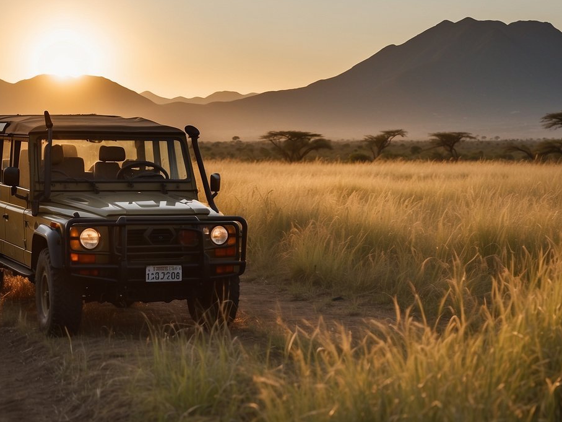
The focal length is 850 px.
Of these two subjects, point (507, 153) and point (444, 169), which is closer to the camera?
point (444, 169)

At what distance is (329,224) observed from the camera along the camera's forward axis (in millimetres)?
12131

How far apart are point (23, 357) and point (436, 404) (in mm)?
4123

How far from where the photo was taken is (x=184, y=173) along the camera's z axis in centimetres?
827

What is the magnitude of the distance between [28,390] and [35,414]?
0.56 meters

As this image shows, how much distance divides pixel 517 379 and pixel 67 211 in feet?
13.8

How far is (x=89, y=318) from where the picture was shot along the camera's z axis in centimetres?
816

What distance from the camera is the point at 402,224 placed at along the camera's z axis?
11.8 metres

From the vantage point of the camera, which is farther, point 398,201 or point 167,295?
point 398,201

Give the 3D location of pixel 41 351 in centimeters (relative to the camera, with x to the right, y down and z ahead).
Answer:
(-191, 112, 678)

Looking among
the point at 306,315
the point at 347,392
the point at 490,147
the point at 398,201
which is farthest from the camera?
the point at 490,147

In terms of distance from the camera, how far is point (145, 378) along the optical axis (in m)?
5.13

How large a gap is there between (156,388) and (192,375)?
9.0 inches

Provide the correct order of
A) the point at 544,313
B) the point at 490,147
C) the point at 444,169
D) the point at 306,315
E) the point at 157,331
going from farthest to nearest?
1. the point at 490,147
2. the point at 444,169
3. the point at 306,315
4. the point at 157,331
5. the point at 544,313

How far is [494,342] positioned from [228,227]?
3.21 m

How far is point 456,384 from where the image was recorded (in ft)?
13.2

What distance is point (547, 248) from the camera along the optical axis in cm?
1039

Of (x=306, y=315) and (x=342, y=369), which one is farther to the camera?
(x=306, y=315)

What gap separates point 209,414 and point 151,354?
1746 millimetres

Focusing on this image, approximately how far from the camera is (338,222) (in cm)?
1223

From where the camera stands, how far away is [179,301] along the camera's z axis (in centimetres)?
941

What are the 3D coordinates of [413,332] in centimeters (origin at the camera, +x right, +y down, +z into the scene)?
(72, 66, 462)

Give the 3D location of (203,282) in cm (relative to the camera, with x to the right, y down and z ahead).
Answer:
(-66, 61, 730)
